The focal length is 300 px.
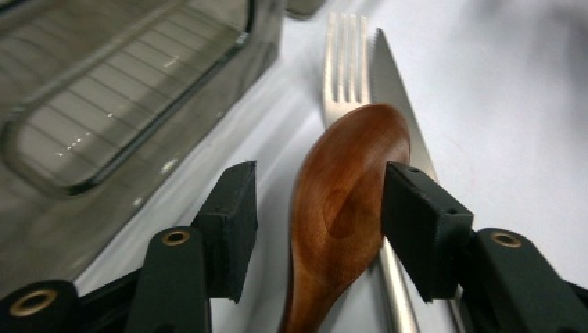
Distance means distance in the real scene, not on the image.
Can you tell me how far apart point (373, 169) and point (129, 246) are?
8.8cm

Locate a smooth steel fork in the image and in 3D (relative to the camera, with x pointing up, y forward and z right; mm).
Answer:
(344, 58), at (58, 162, 27)

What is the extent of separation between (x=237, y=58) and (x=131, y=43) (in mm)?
71

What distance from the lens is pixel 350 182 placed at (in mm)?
94

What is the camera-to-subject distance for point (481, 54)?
18.5 centimetres

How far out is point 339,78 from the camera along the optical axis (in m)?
0.154

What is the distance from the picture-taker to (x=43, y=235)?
0.074 m

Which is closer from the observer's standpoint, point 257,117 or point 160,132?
point 160,132

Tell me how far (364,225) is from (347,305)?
0.105ft

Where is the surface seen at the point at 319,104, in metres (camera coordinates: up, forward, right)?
(0.030, 0.147, 0.012)

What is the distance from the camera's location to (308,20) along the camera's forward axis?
0.178 meters

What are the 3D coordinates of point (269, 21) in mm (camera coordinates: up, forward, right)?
(61, 126, -10)

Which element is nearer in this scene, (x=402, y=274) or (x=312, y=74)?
(x=402, y=274)

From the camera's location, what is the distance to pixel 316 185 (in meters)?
0.094

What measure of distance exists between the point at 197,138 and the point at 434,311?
0.111 m

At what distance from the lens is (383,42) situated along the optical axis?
0.167m

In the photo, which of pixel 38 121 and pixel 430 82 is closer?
pixel 38 121

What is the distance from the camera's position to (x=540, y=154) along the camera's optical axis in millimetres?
152

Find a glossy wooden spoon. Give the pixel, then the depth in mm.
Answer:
[343, 201], 93 mm
